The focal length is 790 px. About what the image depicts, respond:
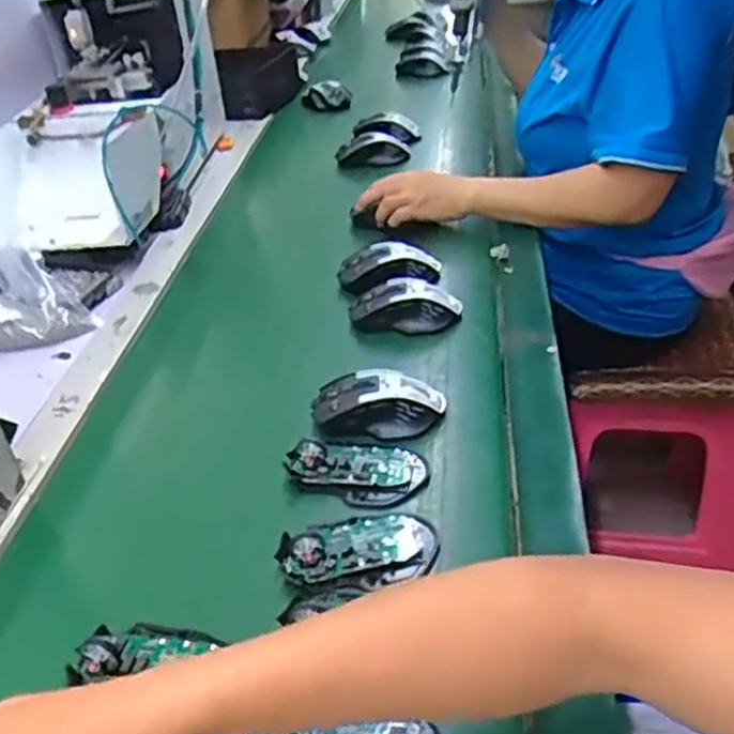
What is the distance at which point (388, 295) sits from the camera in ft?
2.725

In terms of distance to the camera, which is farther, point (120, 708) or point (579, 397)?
point (579, 397)

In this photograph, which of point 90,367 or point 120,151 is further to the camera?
point 120,151

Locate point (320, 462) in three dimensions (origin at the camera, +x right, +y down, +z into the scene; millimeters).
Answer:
(-39, 79, 653)

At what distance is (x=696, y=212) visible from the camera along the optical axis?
1.028 m

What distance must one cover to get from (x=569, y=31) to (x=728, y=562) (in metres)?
0.856

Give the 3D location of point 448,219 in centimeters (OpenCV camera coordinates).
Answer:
(10.3, -18.6, 101.5)

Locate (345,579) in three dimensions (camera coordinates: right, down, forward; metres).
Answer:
(-0.016, 0.151, 0.560)

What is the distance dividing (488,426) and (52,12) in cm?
100.1

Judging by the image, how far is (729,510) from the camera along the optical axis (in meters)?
1.262

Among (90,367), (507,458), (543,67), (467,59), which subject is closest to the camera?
(507,458)

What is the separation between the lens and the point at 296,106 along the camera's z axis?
1.531 metres

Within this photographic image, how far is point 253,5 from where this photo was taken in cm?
175.7

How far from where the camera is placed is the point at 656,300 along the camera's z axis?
1083mm

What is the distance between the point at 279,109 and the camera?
1528mm

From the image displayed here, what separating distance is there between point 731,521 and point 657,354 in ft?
1.060

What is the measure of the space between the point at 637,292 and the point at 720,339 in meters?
0.205

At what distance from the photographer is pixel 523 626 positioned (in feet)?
1.195

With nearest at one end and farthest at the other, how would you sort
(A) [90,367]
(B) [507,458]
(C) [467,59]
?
(B) [507,458]
(A) [90,367]
(C) [467,59]

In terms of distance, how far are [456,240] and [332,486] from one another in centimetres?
44.4

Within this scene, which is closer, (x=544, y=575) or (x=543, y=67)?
(x=544, y=575)

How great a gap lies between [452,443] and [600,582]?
30.0 centimetres

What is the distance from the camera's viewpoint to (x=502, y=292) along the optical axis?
0.861 m
